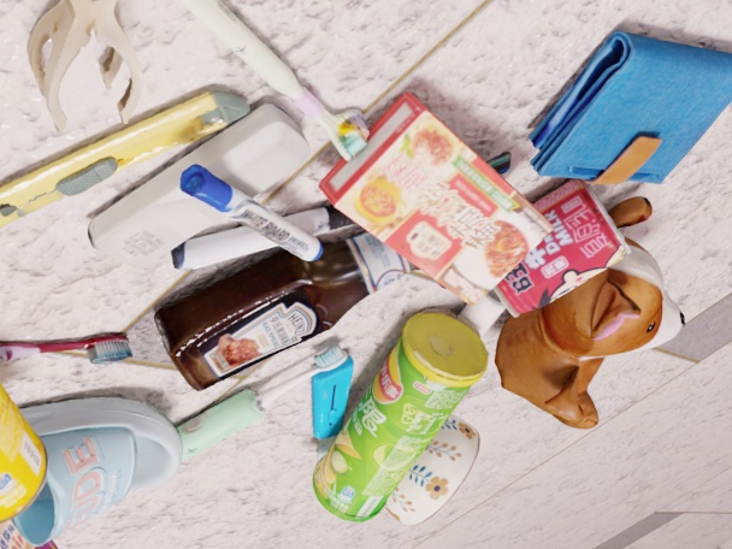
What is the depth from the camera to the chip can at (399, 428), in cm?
92.0
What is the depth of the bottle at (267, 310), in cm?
72.1
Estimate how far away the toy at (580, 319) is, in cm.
87.0
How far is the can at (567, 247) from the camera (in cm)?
78.2
